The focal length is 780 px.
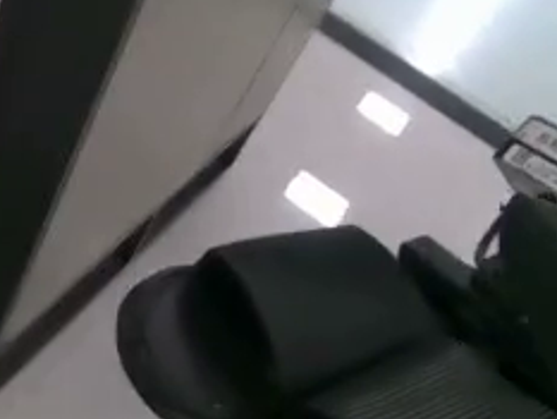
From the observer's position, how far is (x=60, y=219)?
692mm

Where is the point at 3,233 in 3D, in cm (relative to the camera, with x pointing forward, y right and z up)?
(67.5, -24.8, -2.1)

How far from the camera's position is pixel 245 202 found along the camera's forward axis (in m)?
1.423

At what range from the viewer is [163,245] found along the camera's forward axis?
4.032 feet

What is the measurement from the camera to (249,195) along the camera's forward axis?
1.442 m

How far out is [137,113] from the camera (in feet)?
2.305

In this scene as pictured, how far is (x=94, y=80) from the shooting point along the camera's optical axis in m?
0.579

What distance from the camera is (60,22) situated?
552mm

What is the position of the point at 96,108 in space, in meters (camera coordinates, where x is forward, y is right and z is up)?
(0.602, -0.143, 0.079)

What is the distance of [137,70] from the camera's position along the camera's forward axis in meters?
0.630

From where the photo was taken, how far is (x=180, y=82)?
0.772m
